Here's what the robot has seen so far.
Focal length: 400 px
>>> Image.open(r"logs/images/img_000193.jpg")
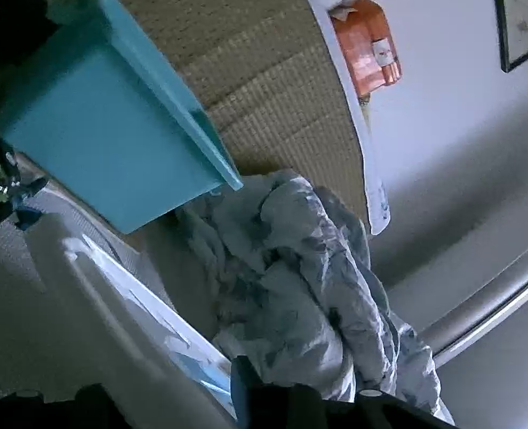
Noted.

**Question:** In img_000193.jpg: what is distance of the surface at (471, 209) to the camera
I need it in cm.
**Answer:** 155 centimetres

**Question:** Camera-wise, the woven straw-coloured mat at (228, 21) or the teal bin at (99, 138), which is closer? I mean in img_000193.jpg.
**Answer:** the teal bin

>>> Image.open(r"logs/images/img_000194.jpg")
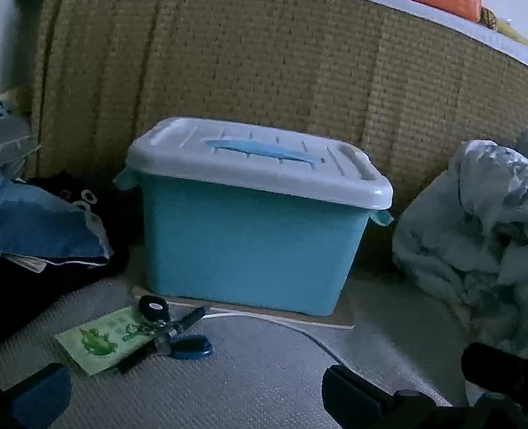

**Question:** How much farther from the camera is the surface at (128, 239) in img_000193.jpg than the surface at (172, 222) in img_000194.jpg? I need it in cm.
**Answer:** 8 centimetres

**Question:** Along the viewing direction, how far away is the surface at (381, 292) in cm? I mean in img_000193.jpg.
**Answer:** 64 centimetres

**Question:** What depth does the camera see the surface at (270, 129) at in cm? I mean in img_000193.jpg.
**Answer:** 72 centimetres

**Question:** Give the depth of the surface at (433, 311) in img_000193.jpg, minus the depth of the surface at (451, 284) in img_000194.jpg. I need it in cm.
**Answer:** 84 centimetres

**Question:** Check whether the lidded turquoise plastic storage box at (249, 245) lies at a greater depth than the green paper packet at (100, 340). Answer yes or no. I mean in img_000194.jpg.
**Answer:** yes

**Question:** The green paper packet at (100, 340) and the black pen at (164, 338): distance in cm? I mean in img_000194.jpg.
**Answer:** 6 centimetres

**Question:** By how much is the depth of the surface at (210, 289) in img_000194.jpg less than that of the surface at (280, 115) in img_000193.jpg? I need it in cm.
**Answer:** 29 centimetres

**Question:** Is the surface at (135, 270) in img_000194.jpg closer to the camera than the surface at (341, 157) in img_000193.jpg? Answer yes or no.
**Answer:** yes

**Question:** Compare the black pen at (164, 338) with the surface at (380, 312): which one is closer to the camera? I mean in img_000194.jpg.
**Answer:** the black pen at (164, 338)

